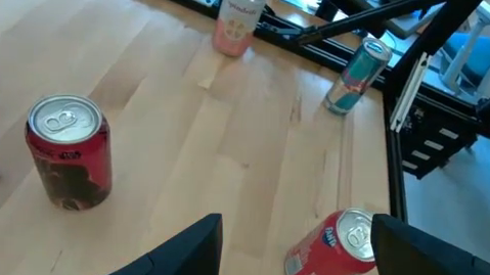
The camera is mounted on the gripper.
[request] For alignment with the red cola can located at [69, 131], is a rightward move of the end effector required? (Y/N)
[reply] N
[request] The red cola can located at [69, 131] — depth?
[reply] 27.4 cm
